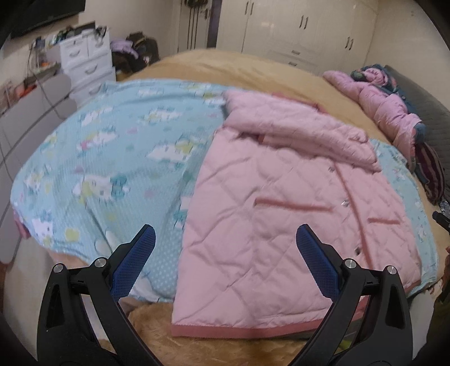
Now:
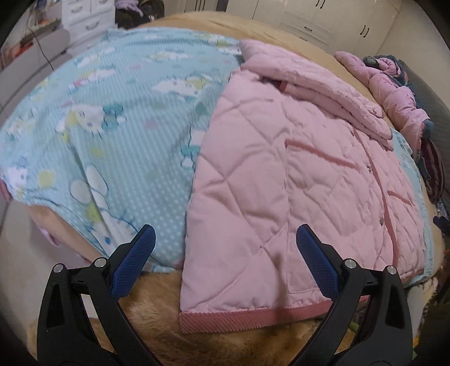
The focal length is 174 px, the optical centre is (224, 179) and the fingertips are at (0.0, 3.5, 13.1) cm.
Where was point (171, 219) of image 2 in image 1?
[169, 267]
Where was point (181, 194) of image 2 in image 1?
[175, 249]
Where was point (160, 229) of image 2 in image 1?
[162, 274]
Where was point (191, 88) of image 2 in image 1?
[180, 154]
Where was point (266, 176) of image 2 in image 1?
[234, 234]
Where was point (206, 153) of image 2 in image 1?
[190, 219]
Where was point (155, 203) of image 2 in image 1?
[157, 256]
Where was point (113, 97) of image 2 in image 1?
[117, 166]
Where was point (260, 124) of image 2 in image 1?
[233, 188]
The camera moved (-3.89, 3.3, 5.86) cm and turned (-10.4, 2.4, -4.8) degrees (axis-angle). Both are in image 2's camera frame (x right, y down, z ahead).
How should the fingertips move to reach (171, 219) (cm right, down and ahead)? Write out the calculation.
In image 1: (169, 267)
Lens distortion: too large to triangulate
Estimated depth ~ 14.2 cm
Right of the camera ~ -4.6 cm
Down from the camera ~ 3.5 cm
Offset = (right, down, depth) - fingertips = (-4.6, 3.5, 14.2) - (0.0, 3.5, 13.1) = (-4.6, 0.0, 1.1) cm
Between the fingers? maybe
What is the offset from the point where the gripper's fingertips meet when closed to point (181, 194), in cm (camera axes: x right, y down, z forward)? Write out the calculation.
In image 1: (175, 249)
Lens distortion: too large to triangulate
Estimated depth ~ 15.6 cm
Right of the camera ~ -4.0 cm
Down from the camera ~ 1.4 cm
Offset = (right, down, depth) - fingertips = (-4.0, 1.4, 15.6) - (0.0, 3.5, 13.1) = (-4.0, -2.1, 2.5) cm
Between the fingers? no
